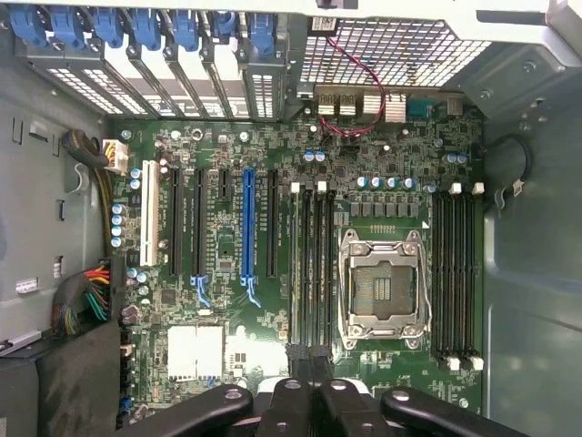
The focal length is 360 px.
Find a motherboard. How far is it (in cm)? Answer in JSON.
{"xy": [265, 237], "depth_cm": 30.8}
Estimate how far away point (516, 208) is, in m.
0.280
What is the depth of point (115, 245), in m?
0.294
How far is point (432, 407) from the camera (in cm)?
8.8
